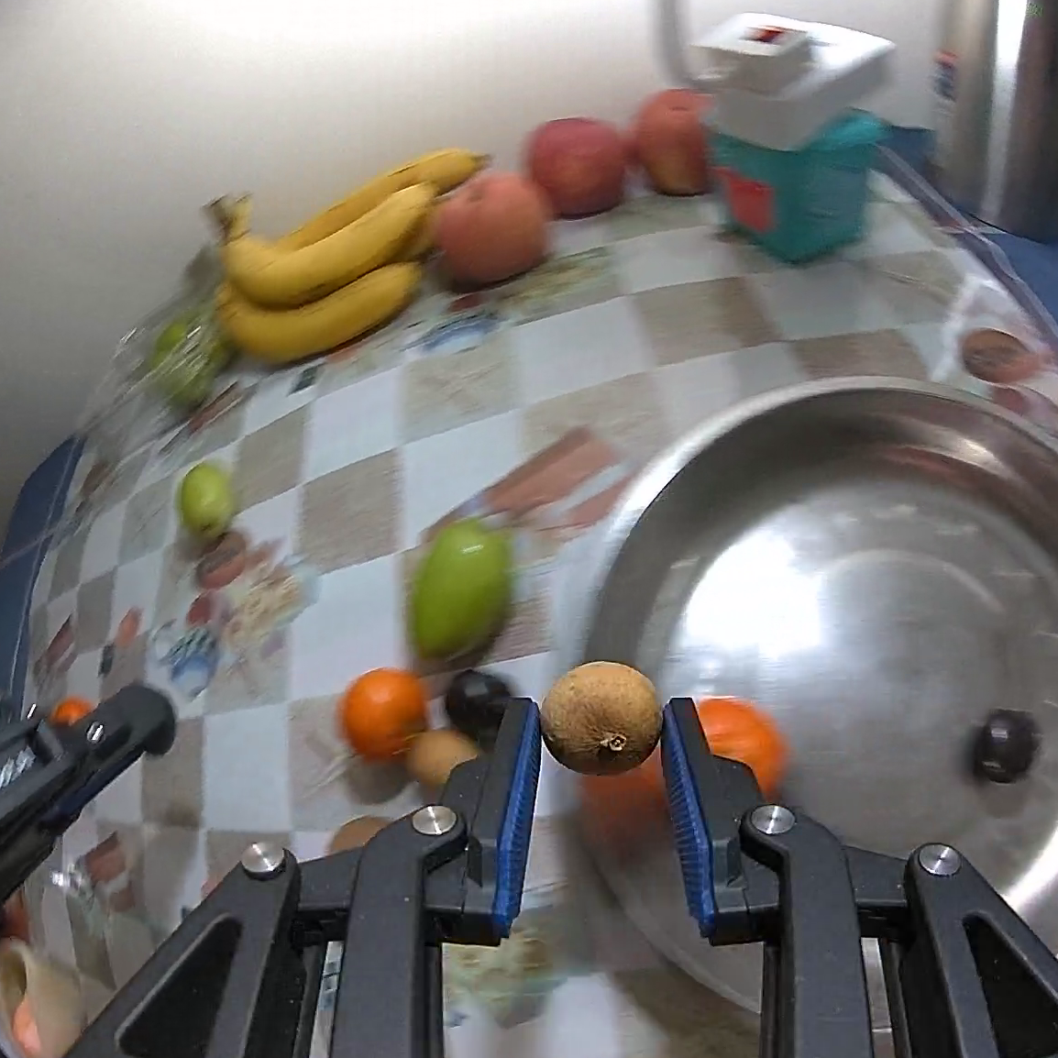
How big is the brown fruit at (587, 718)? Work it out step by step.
True span ≈ 2.5 cm
Opposite edges: (541, 718), (661, 718)
Span in pixels = 661 - 541 = 120 px
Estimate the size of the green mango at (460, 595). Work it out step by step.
True span ≈ 5.1 cm
Opposite edges: (454, 654), (468, 519)
Span in pixels = √((468 - 454)² + (654 - 519)²) = 136 px
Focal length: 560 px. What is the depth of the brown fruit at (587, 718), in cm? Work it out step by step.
Distance from the camera = focal length · true span / span in pixels = 560 · 2.5 / 120 = 11.7 cm
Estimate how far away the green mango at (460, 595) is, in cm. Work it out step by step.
Distance from the camera = focal length · true span / span in pixels = 560 · 5.1 / 136 = 21.0 cm
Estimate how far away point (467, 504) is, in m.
0.252
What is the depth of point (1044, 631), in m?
0.169
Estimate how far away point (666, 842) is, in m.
0.171
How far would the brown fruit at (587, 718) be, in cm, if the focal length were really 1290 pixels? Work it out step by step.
Distance from the camera = focal length · true span / span in pixels = 1290 · 2.5 / 120 = 26.9 cm
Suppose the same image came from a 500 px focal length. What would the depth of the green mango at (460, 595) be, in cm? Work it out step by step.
Distance from the camera = focal length · true span / span in pixels = 500 · 5.1 / 136 = 18.8 cm
